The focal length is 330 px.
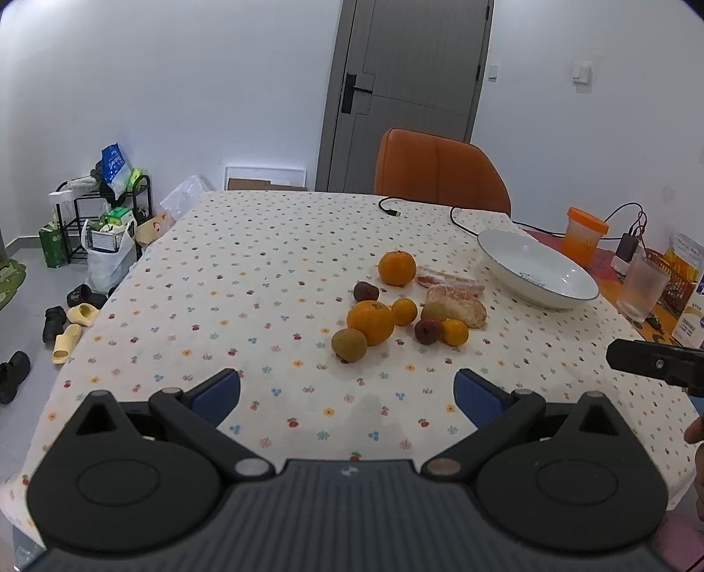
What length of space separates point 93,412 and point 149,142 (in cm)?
199.4

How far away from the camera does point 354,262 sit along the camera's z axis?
408 millimetres

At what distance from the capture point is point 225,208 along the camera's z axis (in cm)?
51.8

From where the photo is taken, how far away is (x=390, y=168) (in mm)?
749

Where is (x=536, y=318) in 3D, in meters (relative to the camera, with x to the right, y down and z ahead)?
(0.232, 0.031, 0.360)

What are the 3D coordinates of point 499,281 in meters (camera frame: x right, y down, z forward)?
(0.205, -0.016, 0.415)

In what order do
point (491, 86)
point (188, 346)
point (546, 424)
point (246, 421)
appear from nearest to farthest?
1. point (546, 424)
2. point (246, 421)
3. point (188, 346)
4. point (491, 86)

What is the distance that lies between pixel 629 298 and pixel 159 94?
2.123m

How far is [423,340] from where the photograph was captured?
0.285 metres

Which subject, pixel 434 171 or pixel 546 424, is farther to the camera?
pixel 434 171

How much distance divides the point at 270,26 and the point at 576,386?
1931 millimetres

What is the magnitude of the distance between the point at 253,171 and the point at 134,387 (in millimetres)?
1710

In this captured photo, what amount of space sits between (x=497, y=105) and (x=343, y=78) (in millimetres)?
858

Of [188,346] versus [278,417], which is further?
[188,346]

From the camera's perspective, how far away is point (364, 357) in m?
0.264

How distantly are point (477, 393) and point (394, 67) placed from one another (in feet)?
6.211

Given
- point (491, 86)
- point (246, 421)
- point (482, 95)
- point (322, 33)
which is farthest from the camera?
point (482, 95)

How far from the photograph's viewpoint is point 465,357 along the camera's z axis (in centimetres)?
27.7

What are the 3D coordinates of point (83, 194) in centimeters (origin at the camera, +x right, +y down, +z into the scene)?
(-155.3, -58.0, 137.4)

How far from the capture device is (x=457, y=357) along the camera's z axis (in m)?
0.275

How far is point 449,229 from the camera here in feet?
1.904

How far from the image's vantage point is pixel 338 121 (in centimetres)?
162.4

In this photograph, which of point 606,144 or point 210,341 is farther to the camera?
point 606,144
